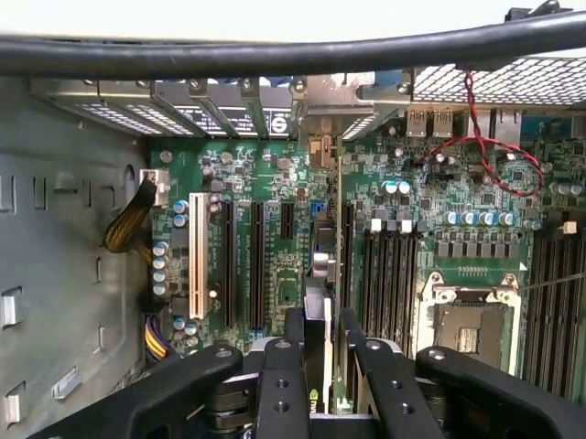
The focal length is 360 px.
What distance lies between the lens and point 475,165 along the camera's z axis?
254 millimetres

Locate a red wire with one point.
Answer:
(493,155)

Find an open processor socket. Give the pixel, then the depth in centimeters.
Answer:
(471, 320), 26.2 centimeters

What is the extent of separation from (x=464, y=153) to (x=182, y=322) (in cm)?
23.2

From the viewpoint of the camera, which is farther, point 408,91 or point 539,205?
point 539,205

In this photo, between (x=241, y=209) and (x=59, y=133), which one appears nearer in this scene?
(x=59, y=133)

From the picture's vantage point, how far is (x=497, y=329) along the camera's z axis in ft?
0.864

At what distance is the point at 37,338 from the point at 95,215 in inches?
2.75

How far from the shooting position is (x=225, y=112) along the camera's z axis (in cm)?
17.6

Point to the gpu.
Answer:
[317, 275]

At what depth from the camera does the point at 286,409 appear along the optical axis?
7.9 centimetres

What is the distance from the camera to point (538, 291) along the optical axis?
0.260 meters

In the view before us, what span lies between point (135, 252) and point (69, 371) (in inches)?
3.49

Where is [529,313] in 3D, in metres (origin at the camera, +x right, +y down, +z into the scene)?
(0.176, 0.066, 0.264)

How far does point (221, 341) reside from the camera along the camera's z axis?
0.855 feet

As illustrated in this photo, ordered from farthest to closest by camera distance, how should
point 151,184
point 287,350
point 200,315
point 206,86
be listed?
point 200,315
point 151,184
point 206,86
point 287,350

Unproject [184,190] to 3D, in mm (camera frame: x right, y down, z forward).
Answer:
(-75, -23, 252)

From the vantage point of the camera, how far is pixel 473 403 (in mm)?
92

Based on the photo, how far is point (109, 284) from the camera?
0.211m

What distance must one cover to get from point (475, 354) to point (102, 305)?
0.842 ft
